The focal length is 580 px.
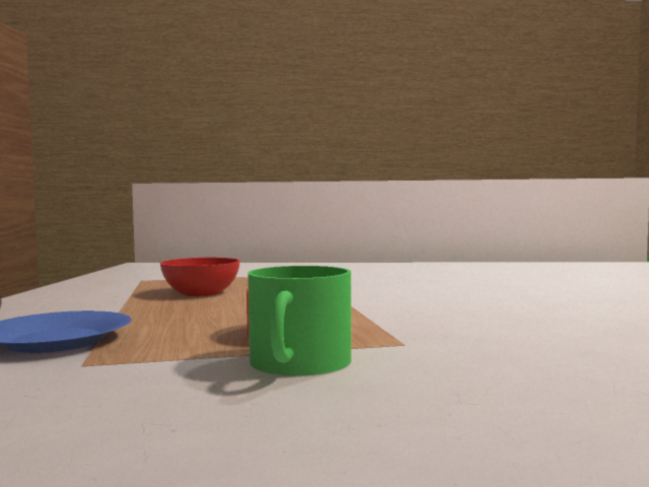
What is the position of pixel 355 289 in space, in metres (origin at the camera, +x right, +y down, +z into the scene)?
(0.047, 0.071, 0.891)

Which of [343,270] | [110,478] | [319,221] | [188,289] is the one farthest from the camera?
[319,221]

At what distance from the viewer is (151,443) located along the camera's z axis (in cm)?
34.1

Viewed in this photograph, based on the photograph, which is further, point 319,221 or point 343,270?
point 319,221

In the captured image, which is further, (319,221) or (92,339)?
(319,221)

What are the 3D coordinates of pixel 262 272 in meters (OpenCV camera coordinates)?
(-0.056, 0.026, 0.525)

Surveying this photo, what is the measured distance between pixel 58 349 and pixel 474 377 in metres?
0.375

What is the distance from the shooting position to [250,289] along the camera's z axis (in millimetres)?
485

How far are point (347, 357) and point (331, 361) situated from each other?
0.022 meters

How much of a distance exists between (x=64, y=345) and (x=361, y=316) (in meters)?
0.324

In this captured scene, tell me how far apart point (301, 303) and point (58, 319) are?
0.324m

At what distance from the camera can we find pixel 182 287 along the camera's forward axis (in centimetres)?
82.2

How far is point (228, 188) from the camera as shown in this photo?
132.9 cm

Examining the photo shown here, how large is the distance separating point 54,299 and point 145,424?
531mm

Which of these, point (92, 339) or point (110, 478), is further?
point (92, 339)

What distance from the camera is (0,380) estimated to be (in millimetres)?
461

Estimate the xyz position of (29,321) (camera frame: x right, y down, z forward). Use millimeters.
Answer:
(-313, 83, 620)

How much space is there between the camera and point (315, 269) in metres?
0.542

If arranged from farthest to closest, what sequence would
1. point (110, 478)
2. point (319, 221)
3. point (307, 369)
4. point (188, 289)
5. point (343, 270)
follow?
point (319, 221) > point (188, 289) > point (343, 270) > point (307, 369) > point (110, 478)

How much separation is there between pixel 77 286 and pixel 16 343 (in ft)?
1.479

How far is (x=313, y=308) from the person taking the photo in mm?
463

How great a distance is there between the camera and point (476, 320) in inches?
26.29

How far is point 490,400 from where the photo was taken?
0.408 metres
